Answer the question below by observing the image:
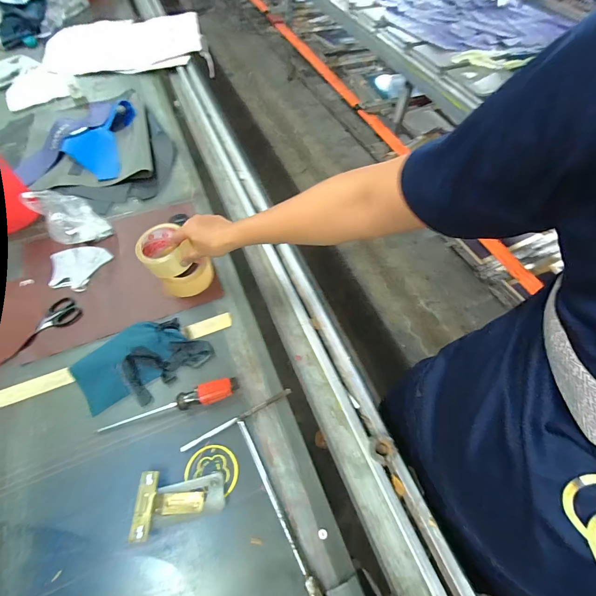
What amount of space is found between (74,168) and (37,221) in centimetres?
19.1

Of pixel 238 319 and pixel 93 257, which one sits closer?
pixel 238 319

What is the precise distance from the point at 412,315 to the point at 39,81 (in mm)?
1827

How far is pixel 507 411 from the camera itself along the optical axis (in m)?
0.269

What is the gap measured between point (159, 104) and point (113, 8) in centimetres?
101.1

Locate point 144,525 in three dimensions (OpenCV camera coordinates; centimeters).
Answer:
(-21.5, 31.8, 42.3)

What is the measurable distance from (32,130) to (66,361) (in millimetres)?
860

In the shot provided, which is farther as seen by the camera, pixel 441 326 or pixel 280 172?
pixel 280 172

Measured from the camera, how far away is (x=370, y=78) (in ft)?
7.624

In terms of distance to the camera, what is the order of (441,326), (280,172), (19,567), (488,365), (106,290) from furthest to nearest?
(280,172)
(441,326)
(106,290)
(19,567)
(488,365)

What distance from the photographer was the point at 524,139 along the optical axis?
0.563 ft

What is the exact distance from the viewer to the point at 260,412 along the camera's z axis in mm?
525

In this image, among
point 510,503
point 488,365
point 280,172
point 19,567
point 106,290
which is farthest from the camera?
point 280,172

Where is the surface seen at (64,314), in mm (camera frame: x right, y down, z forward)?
(-468, 32, 608)

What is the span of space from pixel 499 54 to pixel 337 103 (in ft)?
4.294

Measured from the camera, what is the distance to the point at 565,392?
20.0cm

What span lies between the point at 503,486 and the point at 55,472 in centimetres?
59.7

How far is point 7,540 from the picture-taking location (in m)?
0.427

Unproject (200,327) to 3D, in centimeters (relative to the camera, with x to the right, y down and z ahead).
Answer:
(-19.4, 5.9, 60.2)

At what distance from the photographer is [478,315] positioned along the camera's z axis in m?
1.557

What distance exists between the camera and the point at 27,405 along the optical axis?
52.1cm

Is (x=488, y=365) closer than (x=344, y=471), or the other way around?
(x=488, y=365)

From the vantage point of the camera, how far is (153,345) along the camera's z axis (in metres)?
0.554
